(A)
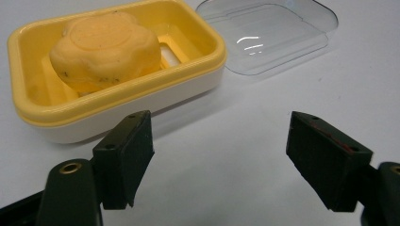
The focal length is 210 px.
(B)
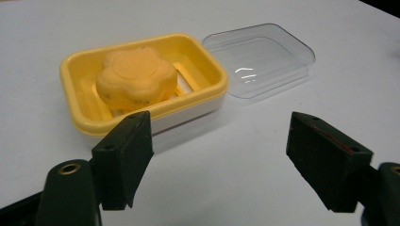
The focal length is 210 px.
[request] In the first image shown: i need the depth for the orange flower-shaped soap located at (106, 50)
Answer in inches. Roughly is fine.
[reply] About 5 inches
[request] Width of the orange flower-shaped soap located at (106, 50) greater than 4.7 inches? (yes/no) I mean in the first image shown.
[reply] No
